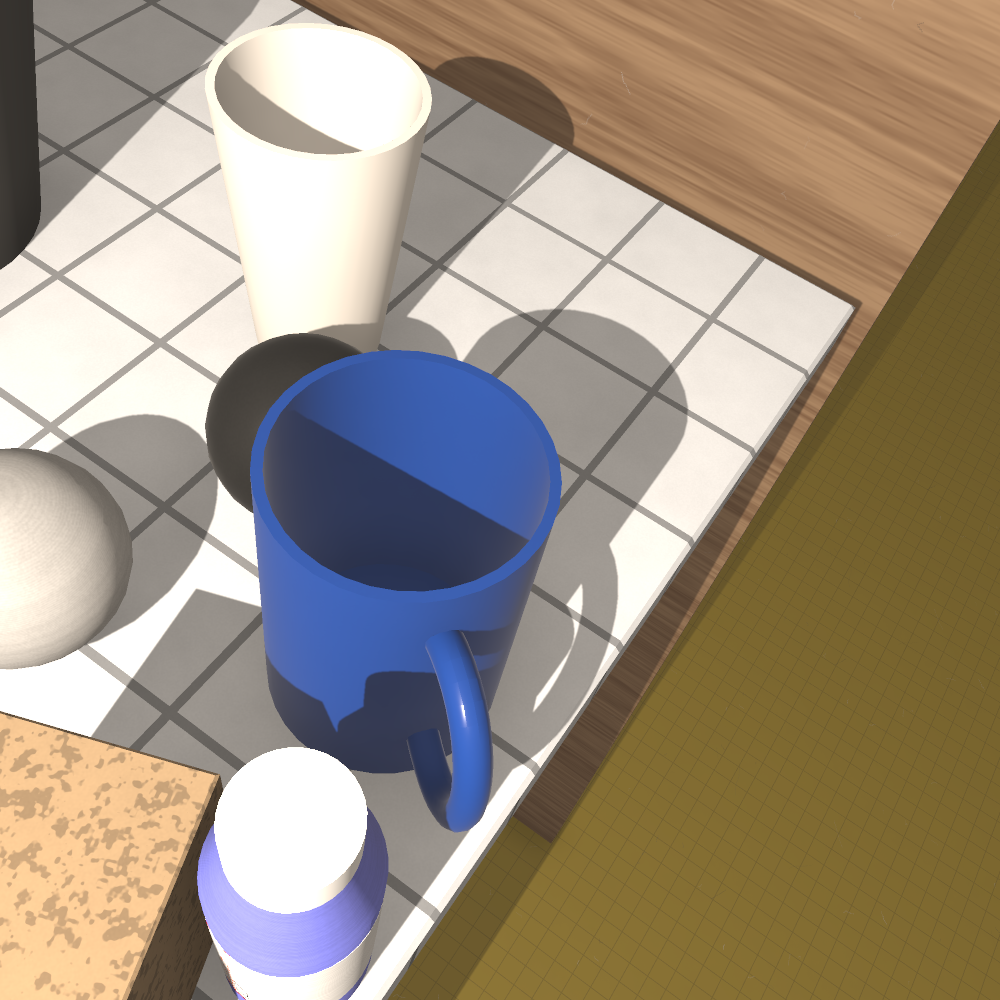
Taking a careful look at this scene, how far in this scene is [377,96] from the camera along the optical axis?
37.3 centimetres

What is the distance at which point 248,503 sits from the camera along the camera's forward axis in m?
0.35

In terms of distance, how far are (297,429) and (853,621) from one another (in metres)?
1.36

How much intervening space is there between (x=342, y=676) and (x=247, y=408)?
100 mm

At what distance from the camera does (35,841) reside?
22.8 cm

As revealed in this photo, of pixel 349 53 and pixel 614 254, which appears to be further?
pixel 614 254

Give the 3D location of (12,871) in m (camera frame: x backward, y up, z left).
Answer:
(-0.224, -0.079, 0.104)

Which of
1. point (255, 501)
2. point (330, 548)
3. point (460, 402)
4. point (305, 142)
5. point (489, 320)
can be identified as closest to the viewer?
point (255, 501)

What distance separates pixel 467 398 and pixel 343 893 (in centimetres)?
13.4

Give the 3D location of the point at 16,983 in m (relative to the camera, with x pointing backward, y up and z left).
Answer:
(-0.213, -0.098, 0.098)

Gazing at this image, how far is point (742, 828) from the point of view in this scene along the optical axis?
130.7 cm

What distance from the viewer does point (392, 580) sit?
0.37 m

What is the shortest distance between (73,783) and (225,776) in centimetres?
9.2

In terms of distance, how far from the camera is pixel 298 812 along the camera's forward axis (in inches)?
8.31

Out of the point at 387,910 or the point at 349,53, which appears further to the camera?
the point at 349,53

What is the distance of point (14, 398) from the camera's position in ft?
1.29

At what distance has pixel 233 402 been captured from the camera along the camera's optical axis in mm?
335
